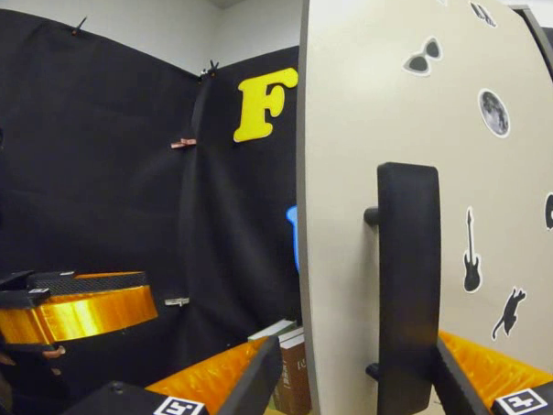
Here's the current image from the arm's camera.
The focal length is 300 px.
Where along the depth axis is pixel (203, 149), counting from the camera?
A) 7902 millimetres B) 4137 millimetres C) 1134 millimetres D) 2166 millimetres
C) 1134 millimetres
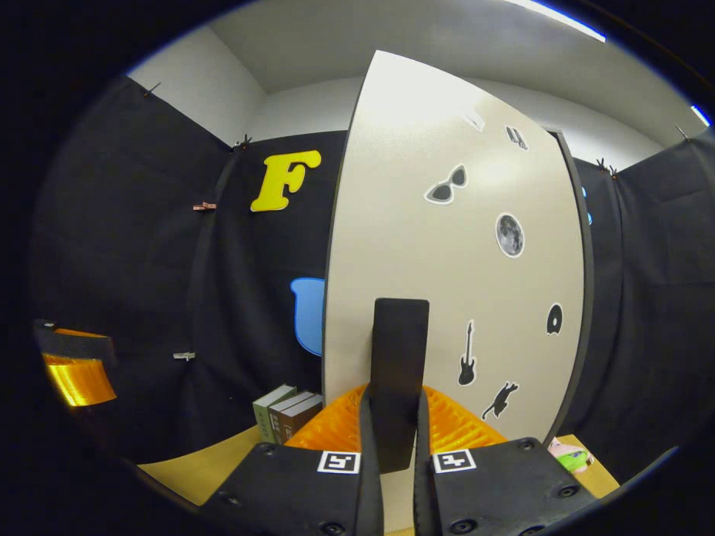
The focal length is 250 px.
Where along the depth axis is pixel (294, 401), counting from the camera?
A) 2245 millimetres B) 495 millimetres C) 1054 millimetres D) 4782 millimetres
B) 495 millimetres
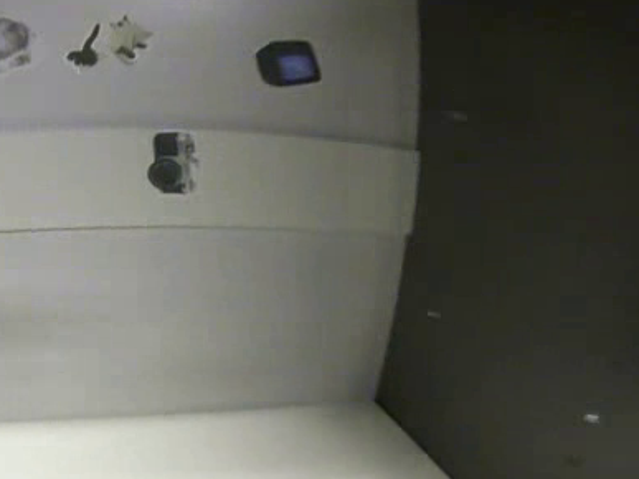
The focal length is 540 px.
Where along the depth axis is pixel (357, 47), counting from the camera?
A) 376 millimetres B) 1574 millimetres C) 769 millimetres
A) 376 millimetres
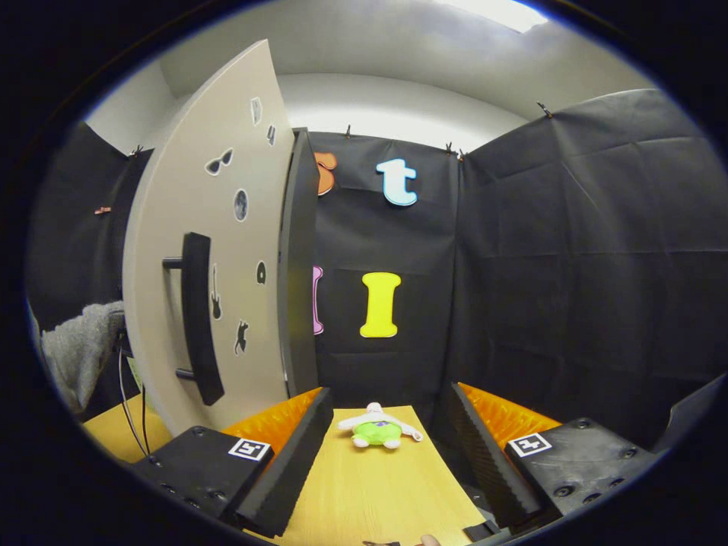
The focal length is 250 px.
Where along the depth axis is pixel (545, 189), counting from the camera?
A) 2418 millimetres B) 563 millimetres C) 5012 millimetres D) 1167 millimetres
B) 563 millimetres
